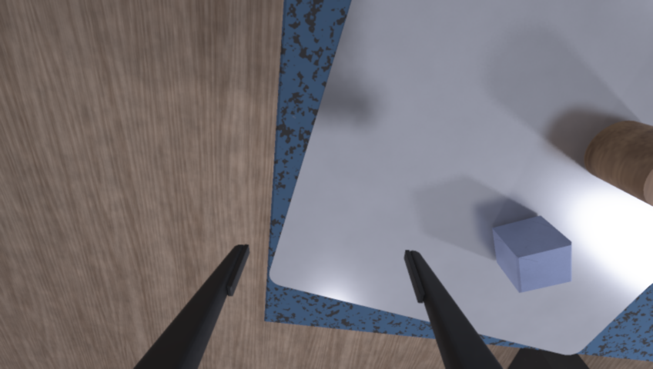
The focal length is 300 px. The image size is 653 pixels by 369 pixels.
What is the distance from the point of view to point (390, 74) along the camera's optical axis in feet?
0.635

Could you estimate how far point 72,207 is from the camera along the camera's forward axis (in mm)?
1029

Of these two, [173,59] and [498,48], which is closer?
[498,48]

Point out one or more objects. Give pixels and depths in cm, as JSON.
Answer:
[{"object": "cylinder", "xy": [624, 158], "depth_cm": 18.6}, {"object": "block", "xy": [533, 254], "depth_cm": 20.9}]

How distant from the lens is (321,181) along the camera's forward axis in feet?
0.745

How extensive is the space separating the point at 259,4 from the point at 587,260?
82.0 centimetres

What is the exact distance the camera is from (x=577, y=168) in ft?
0.721

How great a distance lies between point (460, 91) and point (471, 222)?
0.104 metres

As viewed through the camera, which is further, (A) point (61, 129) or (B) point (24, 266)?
(B) point (24, 266)

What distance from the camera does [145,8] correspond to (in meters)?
0.768

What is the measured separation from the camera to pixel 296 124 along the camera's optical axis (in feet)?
0.685

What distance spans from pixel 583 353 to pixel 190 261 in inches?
44.15

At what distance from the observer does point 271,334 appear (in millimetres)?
1288

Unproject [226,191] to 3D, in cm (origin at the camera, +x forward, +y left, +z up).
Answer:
(99.2, 32.8, -2.1)

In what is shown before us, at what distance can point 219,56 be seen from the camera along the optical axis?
0.815m

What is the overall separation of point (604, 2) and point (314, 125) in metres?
0.183

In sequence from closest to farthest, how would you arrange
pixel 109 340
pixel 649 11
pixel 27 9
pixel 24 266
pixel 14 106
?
pixel 649 11 → pixel 27 9 → pixel 14 106 → pixel 24 266 → pixel 109 340

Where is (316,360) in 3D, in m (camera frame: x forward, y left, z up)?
(1.361, 0.043, -0.790)
